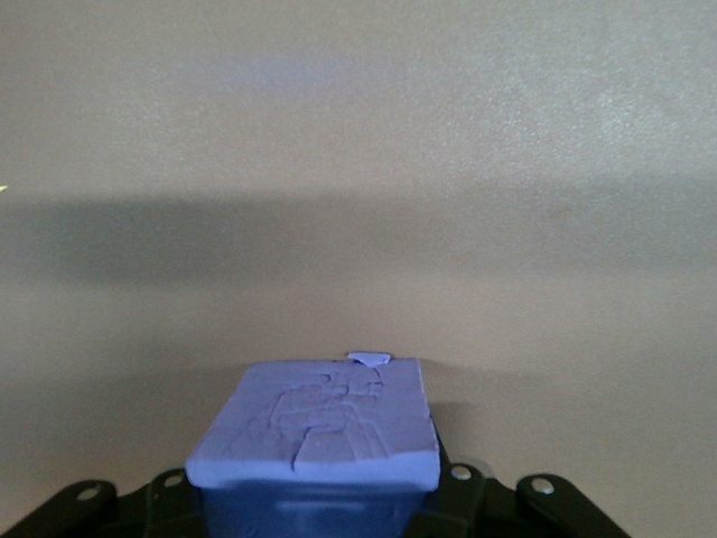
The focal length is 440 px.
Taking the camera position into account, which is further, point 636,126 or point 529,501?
point 636,126

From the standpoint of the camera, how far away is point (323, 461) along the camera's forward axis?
0.324 ft

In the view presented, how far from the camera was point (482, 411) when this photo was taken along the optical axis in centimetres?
16.0

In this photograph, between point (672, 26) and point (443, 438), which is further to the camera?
point (443, 438)

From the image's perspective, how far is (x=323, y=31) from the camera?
13.3cm

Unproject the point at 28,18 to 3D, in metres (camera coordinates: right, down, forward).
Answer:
(-0.106, -0.080, 0.137)

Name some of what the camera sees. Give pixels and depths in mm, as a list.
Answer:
- purple block (318, 432): 110 mm

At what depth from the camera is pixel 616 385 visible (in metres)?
0.155

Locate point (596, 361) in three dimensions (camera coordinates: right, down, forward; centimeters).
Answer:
(8.4, 3.2, 15.3)

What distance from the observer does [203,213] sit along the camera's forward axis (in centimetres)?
14.8

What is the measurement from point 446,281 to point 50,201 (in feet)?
0.460

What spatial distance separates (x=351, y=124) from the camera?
13.9 centimetres

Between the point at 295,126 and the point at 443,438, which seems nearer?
the point at 295,126

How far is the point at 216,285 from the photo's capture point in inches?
6.02

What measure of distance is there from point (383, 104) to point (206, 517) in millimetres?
124

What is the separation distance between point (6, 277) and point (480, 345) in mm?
173

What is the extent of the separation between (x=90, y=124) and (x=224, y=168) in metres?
0.047

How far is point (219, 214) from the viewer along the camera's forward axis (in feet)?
0.485
